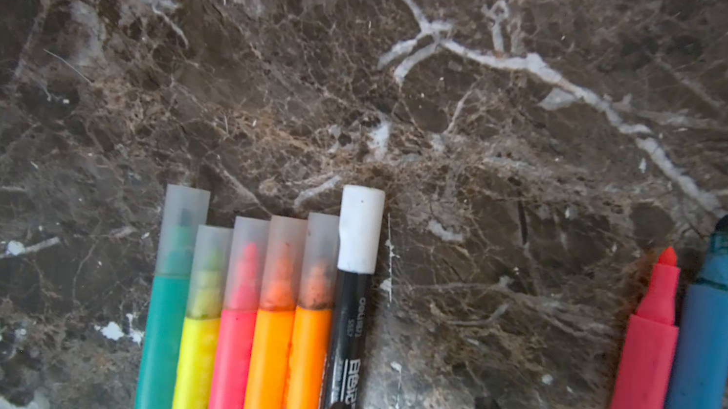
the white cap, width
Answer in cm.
Approximately 1.6 centimetres.
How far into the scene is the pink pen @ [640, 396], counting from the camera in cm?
It's about 11.6 centimetres away.
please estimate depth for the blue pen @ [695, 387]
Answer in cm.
It's roughly 11.6 centimetres from the lens.
